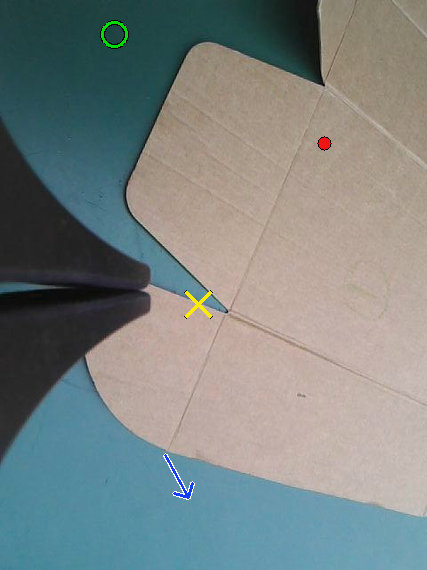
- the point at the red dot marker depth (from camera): 30 centimeters.
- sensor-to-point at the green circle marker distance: 23 centimeters.
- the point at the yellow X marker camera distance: 26 centimeters.
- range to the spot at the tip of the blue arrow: 27 centimeters.
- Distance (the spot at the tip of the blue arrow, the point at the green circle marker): 27 centimeters.
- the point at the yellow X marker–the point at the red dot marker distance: 14 centimeters.
